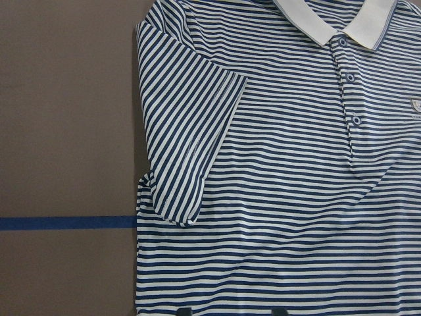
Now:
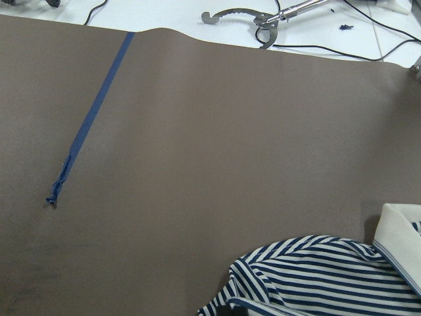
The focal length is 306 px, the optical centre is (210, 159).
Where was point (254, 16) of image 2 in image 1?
out of view
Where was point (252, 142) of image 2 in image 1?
out of view
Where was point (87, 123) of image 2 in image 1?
out of view
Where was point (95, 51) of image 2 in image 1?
out of view
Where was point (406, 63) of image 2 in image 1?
out of view
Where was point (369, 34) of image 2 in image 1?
out of view
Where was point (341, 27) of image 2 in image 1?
out of view
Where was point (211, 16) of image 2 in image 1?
out of view
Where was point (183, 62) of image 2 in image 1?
out of view
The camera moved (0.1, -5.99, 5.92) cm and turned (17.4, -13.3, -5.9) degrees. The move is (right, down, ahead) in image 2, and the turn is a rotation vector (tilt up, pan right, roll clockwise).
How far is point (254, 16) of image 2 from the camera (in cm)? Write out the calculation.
In image 1: out of view, so can't triangulate
Depth by eye ≈ 62.5 cm
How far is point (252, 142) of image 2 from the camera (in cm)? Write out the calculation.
In image 1: out of view, so can't triangulate
Depth by eye ≈ 31.8 cm
